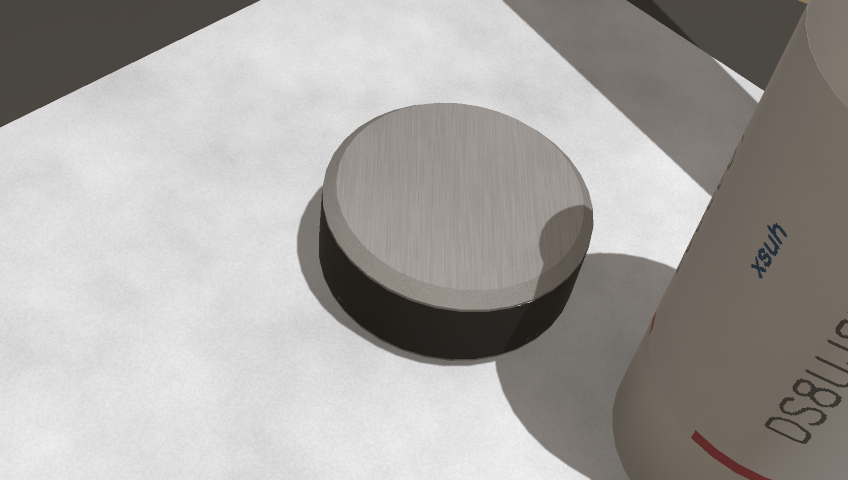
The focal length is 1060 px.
[INFO] lens-to-can near (452, 230) distance (metres): 0.316
[INFO] measured depth of the point at (435, 278) (metres): 0.304
[INFO] estimated depth of the point at (843, 450) (metres): 0.249
[INFO] the point at (740, 249) observed depth (metres): 0.235
[INFO] camera depth of the point at (454, 346) (metres): 0.318
[INFO] distance from the can near (452, 230) to the point at (454, 346) (metres): 0.035
